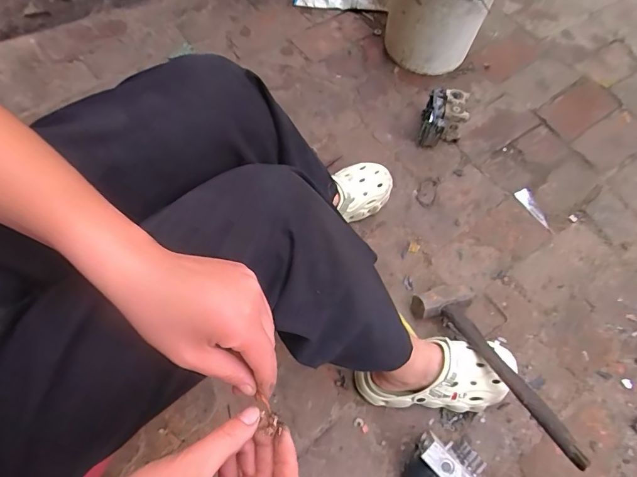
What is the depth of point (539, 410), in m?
0.61
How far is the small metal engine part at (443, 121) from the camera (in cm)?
91.5
